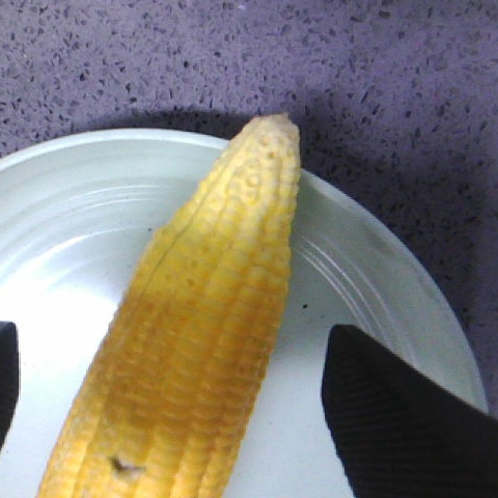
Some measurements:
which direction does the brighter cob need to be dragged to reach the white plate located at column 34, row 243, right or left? left
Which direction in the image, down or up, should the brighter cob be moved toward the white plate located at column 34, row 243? up
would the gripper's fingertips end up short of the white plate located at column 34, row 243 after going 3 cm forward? yes
